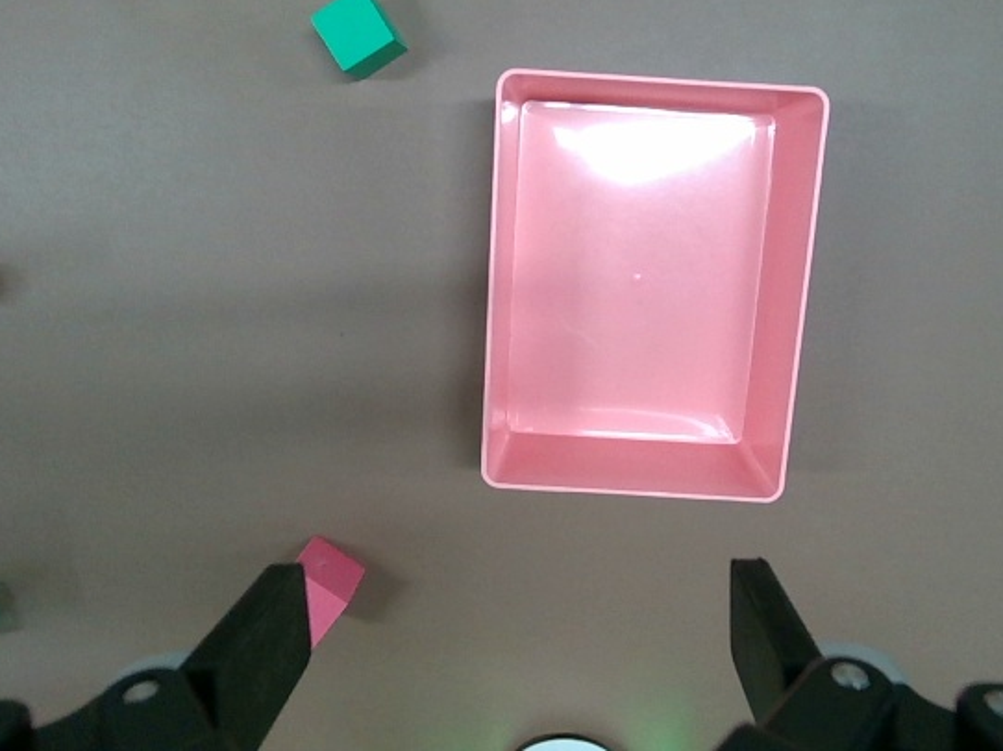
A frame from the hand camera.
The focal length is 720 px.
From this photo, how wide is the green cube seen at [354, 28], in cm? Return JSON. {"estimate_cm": 5.3}
